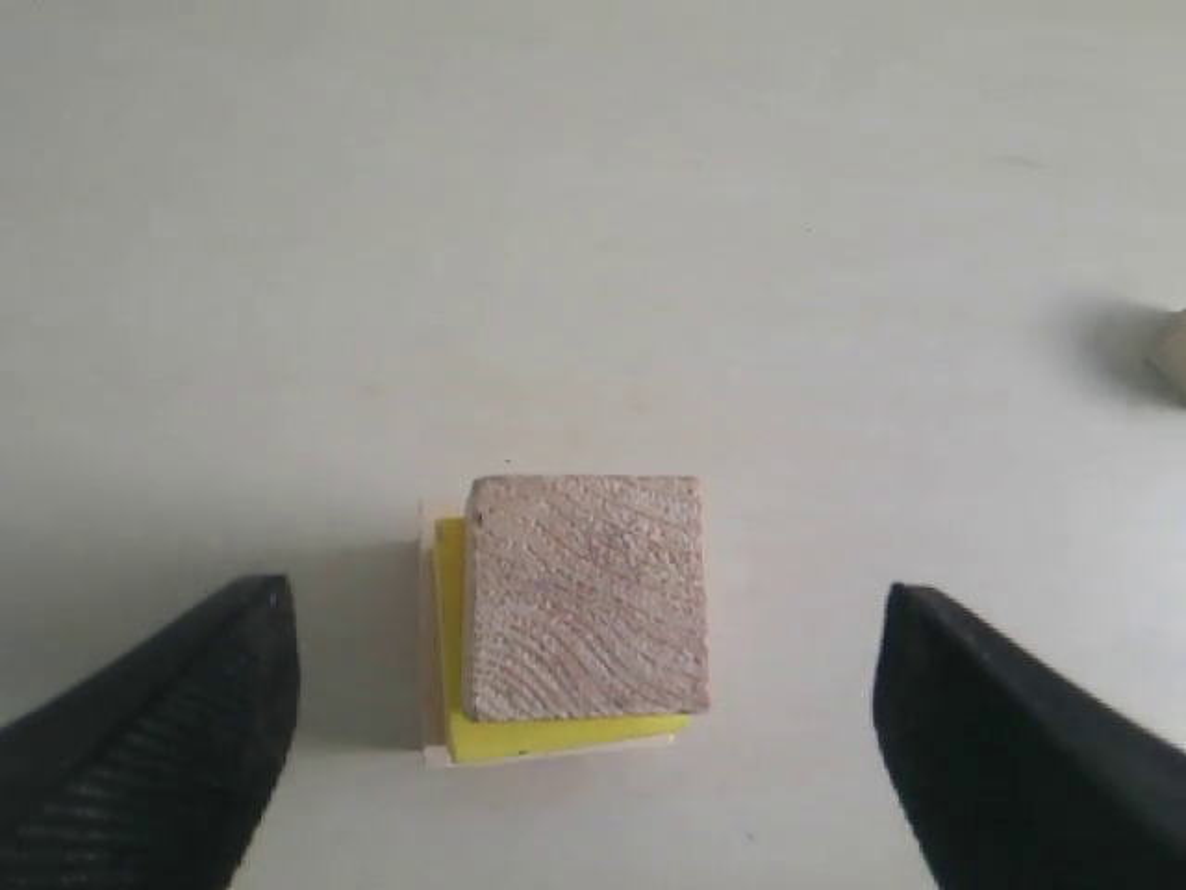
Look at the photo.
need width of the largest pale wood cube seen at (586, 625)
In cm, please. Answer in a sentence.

I'd put it at 5.0 centimeters.

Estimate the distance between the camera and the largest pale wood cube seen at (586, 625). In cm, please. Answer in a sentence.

I'd say 18.6 centimeters.

